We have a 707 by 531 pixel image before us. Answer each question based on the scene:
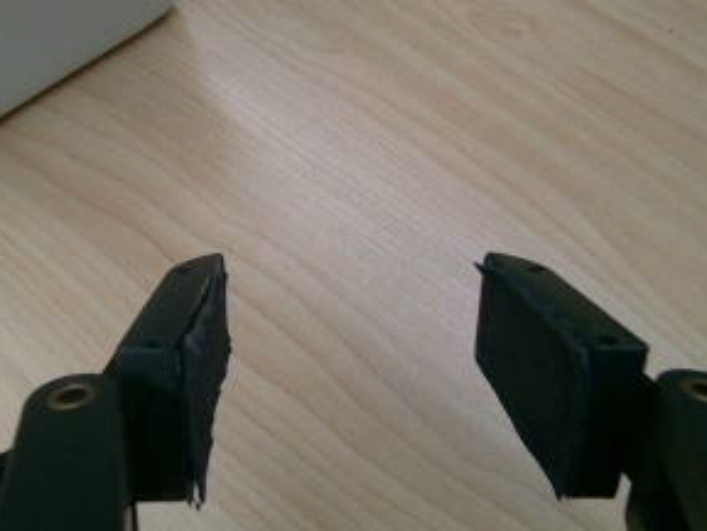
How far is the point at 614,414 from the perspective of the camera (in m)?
0.072

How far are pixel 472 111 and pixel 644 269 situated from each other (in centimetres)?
9.6

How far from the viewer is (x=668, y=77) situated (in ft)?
0.836

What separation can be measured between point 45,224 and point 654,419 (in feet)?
0.728

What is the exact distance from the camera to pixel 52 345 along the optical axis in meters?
0.196

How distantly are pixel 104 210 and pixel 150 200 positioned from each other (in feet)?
0.065

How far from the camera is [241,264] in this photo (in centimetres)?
21.2

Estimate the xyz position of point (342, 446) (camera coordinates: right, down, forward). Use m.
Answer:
(-0.004, 0.064, 0.192)

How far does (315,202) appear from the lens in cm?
22.3

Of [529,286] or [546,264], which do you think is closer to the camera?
[529,286]

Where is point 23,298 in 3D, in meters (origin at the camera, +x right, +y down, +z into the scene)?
(-0.131, 0.013, 0.201)

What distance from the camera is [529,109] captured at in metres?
0.245

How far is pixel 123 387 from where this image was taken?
68 mm

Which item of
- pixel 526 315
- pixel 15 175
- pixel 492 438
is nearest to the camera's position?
pixel 526 315

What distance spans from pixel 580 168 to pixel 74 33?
22.4 cm

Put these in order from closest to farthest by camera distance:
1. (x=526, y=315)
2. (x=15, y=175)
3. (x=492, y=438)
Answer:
(x=526, y=315), (x=492, y=438), (x=15, y=175)

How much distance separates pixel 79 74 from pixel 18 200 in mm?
67

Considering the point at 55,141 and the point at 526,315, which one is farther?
the point at 55,141

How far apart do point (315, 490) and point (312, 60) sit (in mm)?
185

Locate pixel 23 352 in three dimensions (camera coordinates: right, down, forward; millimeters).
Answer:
(-127, 34, 195)

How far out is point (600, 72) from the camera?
254mm

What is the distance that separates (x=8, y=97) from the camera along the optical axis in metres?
0.217
